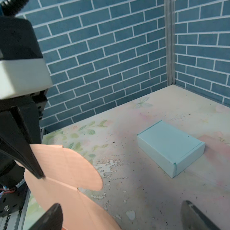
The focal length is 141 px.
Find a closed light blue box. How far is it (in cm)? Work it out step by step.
Location: (171, 147)
Edge pixels: (151, 125), (191, 163)
Apparent size = √((191 − 151)² + (163 − 125)²) = 55 px
Physical size ≈ 15.0 cm
Depth = focal length × physical size / apparent size = 141 × 15.0 / 55 = 38.5 cm
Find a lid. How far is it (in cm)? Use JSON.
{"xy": [67, 171], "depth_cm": 12.7}
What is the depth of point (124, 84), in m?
0.76
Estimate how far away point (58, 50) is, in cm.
59.0
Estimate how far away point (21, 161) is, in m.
0.16
